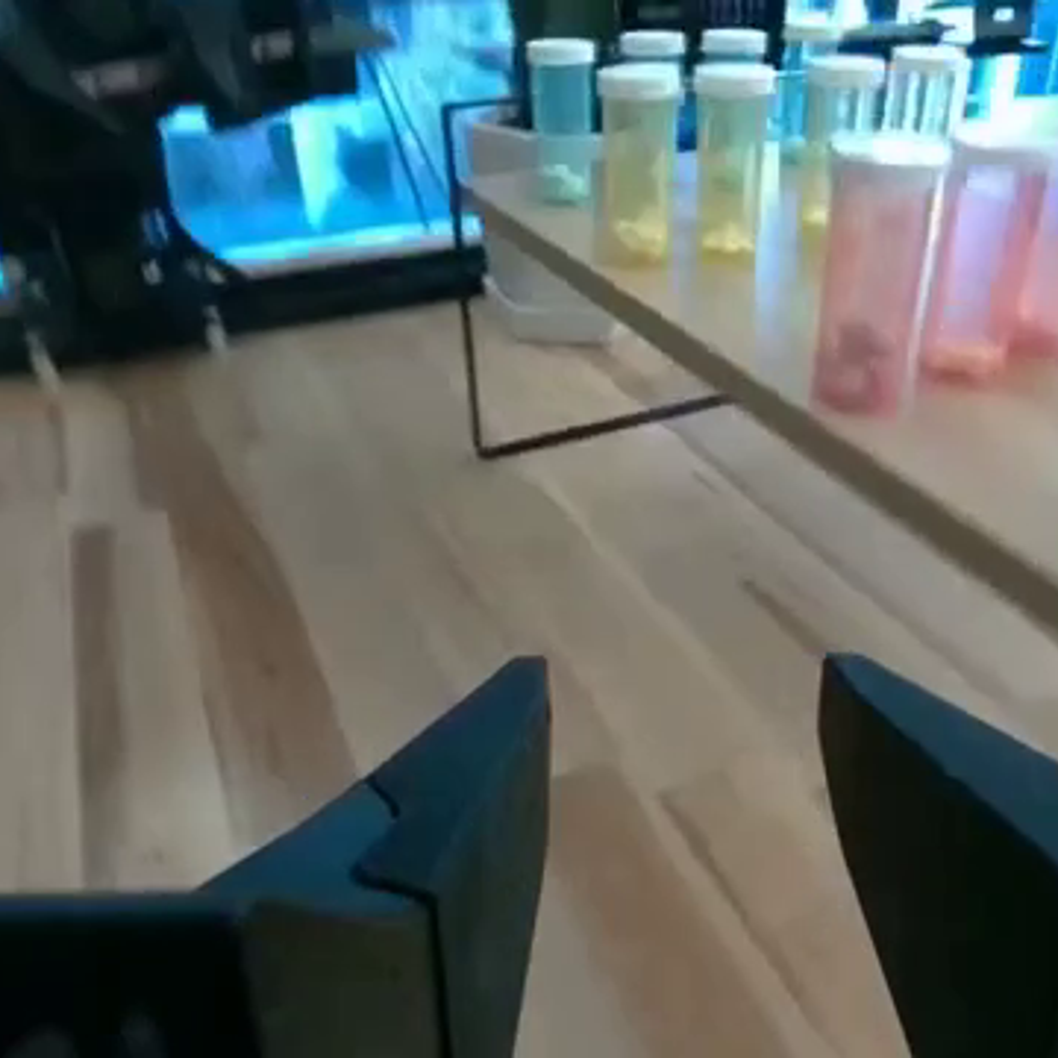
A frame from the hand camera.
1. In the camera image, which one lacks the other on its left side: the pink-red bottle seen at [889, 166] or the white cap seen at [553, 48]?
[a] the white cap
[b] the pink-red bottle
[a]
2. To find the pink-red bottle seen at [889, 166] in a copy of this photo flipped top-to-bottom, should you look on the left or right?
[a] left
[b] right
[b]
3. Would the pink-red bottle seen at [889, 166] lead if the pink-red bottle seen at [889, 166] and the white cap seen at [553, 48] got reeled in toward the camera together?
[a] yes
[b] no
[a]
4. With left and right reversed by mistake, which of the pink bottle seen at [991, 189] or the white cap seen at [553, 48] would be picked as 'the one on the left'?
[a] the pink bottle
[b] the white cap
[a]
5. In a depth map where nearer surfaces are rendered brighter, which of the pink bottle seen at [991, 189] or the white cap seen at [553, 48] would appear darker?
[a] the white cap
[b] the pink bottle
[a]
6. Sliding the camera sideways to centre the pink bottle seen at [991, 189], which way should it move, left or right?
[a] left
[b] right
[b]
